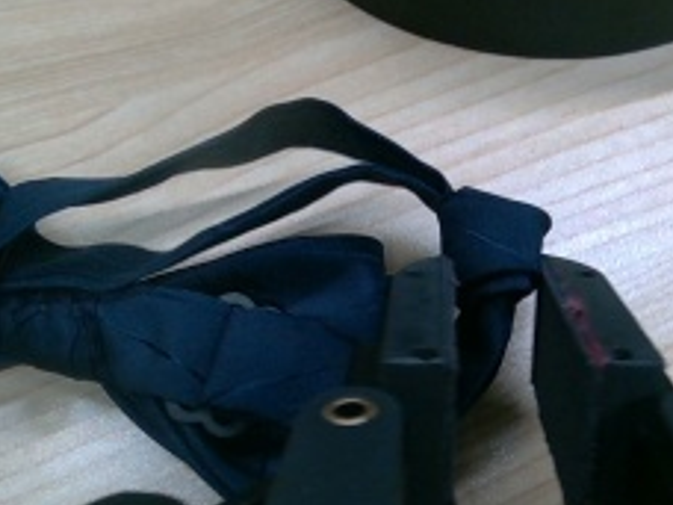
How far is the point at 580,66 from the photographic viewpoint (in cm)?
15.0

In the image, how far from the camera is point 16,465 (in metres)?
0.12

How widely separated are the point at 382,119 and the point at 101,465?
0.295ft

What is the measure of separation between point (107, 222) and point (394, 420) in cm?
9.2

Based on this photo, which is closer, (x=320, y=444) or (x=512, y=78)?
(x=320, y=444)

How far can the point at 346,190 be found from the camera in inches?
5.25

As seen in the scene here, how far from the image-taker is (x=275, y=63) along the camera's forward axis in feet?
0.53

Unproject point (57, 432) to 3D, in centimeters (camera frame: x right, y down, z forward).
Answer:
(-4.8, 3.1, 11.8)

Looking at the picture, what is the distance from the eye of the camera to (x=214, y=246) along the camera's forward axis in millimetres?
130

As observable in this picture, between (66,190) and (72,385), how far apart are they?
3.8 cm

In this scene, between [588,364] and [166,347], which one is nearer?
[588,364]

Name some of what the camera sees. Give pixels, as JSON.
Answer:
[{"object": "dark blue bow tie", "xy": [172, 320]}]

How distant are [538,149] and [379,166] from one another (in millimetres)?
45

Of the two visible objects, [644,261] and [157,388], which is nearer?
[157,388]

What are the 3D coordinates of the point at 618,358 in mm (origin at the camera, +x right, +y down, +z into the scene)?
(32, 12, 69)

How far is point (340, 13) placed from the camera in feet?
0.55

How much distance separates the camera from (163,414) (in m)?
0.10

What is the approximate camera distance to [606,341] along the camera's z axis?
0.236 ft
